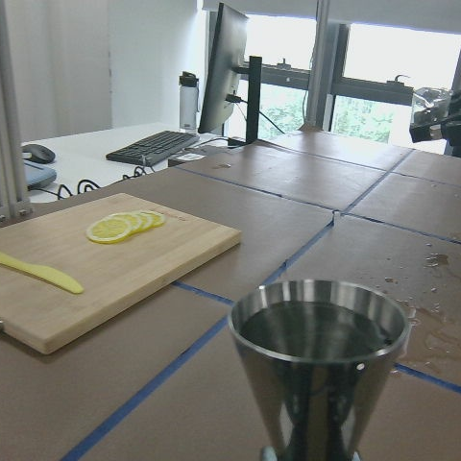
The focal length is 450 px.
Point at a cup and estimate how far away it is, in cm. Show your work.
Pixel: (302, 367)
Endpoints: (245, 370), (390, 370)
Apparent size = 390 - 245 = 145 px
True size: about 5.2 cm
Distance from the camera = focal length * true size / apparent size = 450 * 5.2 / 145 = 16.1 cm
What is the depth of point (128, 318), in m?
0.463
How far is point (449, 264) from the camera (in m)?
0.683
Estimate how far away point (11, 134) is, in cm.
59.6
